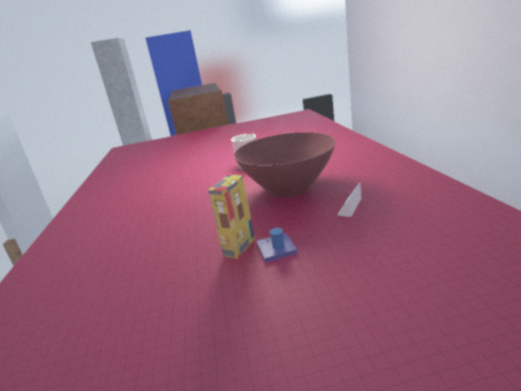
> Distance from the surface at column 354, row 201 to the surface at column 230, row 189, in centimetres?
29.0
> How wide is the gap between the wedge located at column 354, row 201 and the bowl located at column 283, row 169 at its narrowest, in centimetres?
8.7
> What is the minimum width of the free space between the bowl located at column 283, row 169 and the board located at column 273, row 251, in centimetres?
14.2
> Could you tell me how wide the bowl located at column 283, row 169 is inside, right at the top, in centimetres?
25.2
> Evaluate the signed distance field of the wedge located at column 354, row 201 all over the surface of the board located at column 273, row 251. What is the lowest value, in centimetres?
12.9
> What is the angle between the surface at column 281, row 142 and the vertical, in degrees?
25
